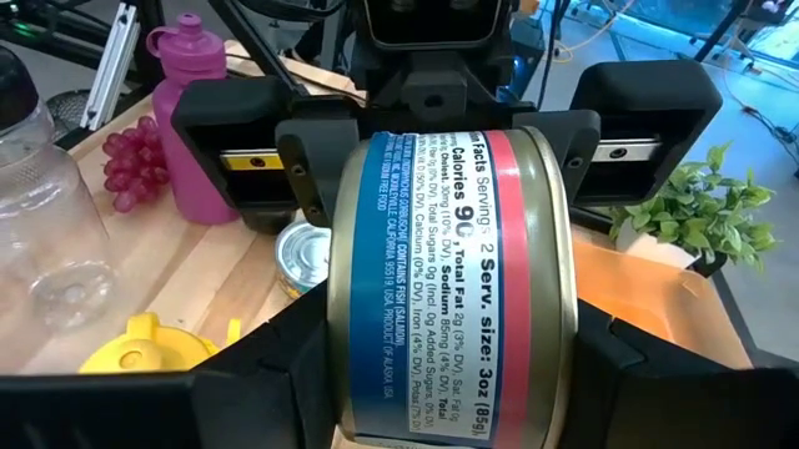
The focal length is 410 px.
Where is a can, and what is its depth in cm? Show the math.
Location: (453, 292)
Edge pixels: (328, 287), (574, 287)
Apparent span = 574 − 328 = 246 px
True span ≈ 4.4 cm
Distance = focal length × true span ÷ apparent span = 410 × 4.4 ÷ 246 = 7.3 cm
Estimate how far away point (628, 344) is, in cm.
6.5
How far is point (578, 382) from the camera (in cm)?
7.0
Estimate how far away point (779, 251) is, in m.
2.119
